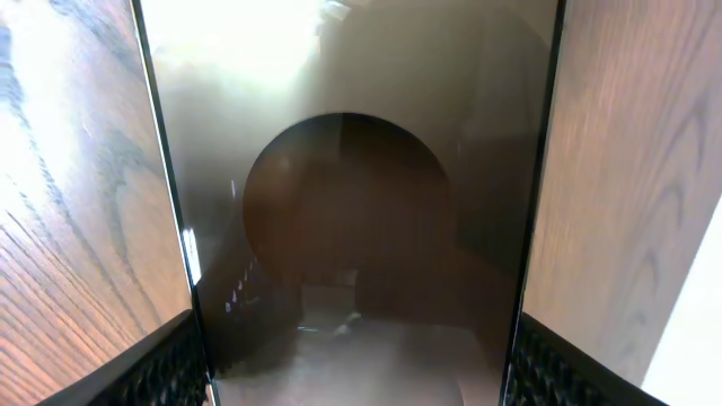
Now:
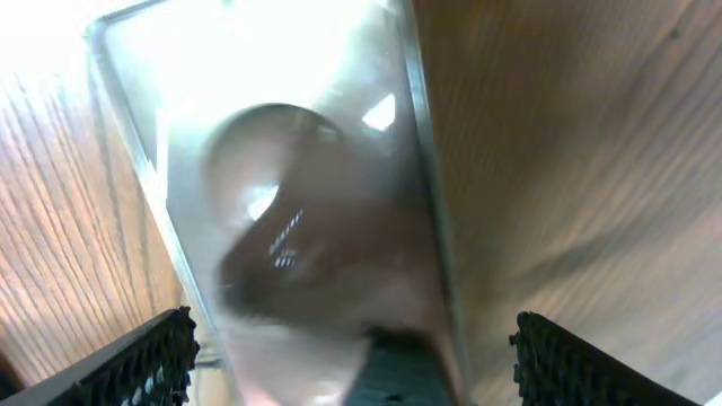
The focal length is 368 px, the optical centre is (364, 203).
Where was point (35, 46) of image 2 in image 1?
[27, 223]
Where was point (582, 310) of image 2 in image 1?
[536, 237]
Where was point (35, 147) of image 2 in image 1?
[53, 292]
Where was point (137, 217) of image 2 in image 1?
[148, 312]
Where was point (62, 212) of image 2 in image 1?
[91, 332]
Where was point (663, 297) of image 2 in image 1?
[596, 199]
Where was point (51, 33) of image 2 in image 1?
[35, 209]
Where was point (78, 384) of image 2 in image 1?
on the gripper
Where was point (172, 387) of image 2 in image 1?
on the gripper
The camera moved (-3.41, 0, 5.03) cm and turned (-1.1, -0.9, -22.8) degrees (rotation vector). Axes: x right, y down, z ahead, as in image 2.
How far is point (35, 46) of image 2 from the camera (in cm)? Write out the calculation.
In image 1: (27, 223)
Lens distortion: small
Corrected for the turn = (27, 223) rotated by (1.1, 0.9, 22.8) degrees = (56, 86)
Disparity in y = 86 − 46 = 40 px
Pixels from centre = 86 − 203 = -117 px
Depth = (focal length × move down − pixels from centre × move ahead) / disparity = (368 × 0 − (-117) × 5.03) / 40 = (0 − (-588.51)) / 40 = 588.51 / 40 = 14.7 cm
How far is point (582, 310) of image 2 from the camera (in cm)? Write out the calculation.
In image 1: (536, 237)
Lens distortion: small
Corrected for the turn = (536, 237) rotated by (1.1, 0.9, 22.8) degrees = (517, 296)
Disparity in x = 517 − 582 = -65 px
Pixels from centre = 517 − 364 = 153 px
Depth = (focal length × move right − pixels from centre × move ahead) / disparity = (368 × (-3.41) − 153 × 5.03) / (-65) = (-1254.88 − 769.59) / (-65) = -2024.47 / (-65) = 31.1 cm
